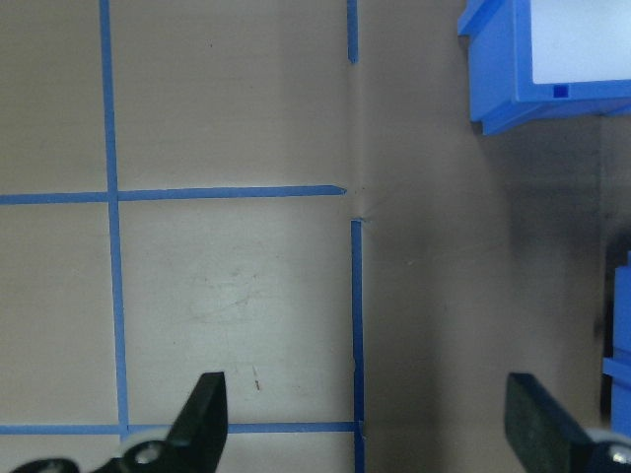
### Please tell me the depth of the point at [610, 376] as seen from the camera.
0.447 m

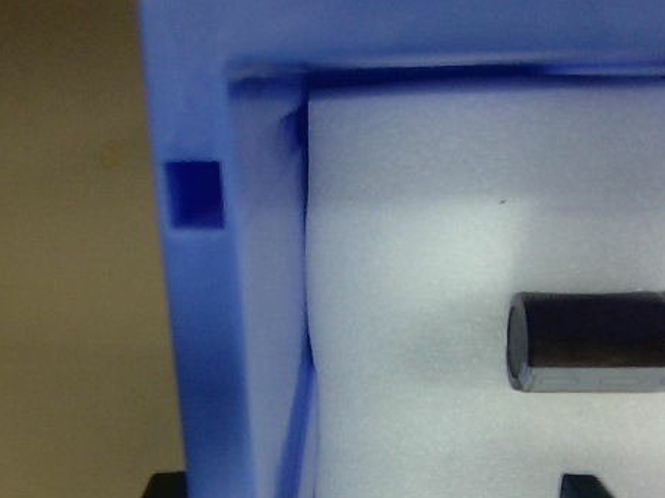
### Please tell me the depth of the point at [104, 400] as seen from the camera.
0.255 m

